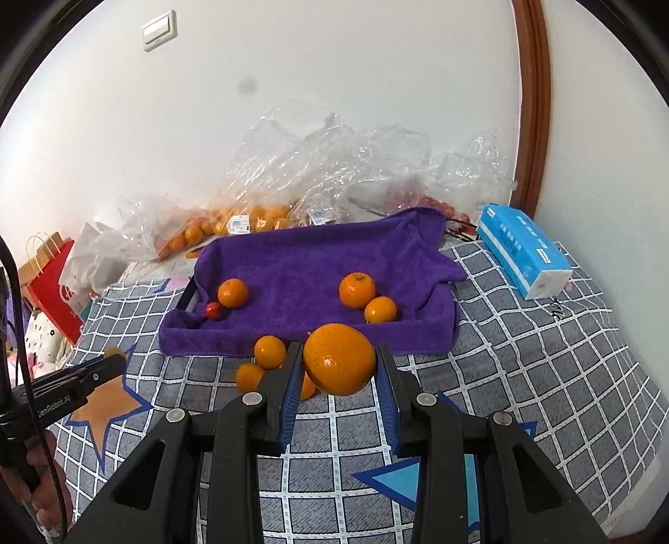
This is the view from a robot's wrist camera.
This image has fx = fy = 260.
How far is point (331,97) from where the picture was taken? 39.5 centimetres.
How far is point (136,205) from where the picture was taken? 32.7 centimetres.
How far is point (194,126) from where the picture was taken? 40.1 centimetres.
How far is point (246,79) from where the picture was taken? 35.4 centimetres.
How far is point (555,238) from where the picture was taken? 42.4 centimetres.
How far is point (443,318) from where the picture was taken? 23.8 centimetres.
